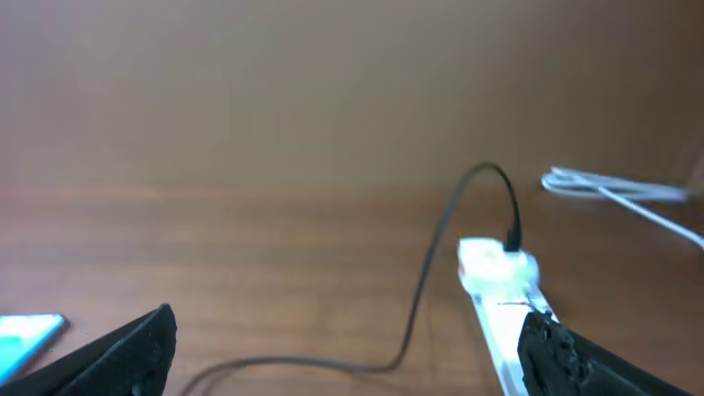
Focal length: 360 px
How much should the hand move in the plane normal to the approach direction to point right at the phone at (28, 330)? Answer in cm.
left by 30.3 centimeters; down by 18.1 centimeters
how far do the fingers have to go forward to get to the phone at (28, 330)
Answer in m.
approximately 0.177 meters
